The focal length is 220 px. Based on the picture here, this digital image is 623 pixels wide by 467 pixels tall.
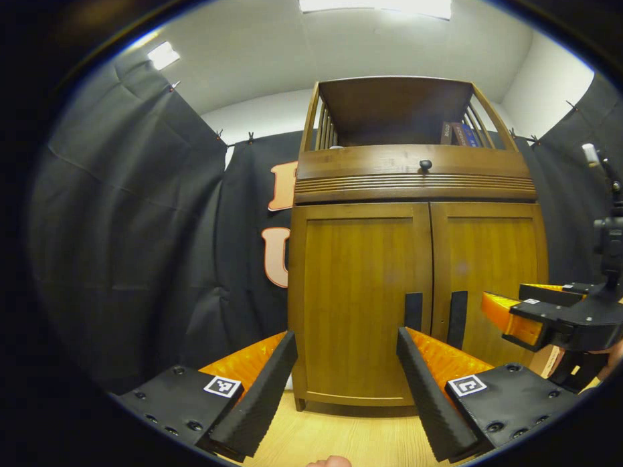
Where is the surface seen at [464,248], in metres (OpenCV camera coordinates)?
(0.292, 0.033, 0.334)

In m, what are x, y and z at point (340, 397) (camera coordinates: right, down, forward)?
(0.046, 0.419, 0.347)

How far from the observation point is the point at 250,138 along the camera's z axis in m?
1.274

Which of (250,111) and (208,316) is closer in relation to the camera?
(208,316)

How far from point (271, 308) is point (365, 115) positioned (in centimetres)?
109.8

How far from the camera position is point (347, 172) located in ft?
1.464

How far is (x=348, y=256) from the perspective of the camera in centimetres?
40.3

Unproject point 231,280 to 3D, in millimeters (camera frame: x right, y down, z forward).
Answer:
(-412, 266, 1018)

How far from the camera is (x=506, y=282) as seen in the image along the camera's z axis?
28.7cm

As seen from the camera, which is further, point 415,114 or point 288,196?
point 288,196

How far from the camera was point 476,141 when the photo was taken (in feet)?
1.757

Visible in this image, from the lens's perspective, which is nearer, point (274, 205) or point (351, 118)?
point (351, 118)

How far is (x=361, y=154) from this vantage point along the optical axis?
44.9 cm

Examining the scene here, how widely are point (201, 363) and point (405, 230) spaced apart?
107.8 centimetres

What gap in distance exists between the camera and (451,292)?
1.080 ft

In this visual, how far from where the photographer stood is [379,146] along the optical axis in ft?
1.445

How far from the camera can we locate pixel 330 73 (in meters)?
1.549

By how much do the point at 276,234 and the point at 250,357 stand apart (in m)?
0.929

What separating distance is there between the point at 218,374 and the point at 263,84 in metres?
2.543

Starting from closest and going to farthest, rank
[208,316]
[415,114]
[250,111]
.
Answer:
[415,114] → [208,316] → [250,111]

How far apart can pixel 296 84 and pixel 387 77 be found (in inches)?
66.66

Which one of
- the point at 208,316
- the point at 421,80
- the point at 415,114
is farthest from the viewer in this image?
the point at 208,316

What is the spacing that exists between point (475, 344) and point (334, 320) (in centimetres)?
30.8
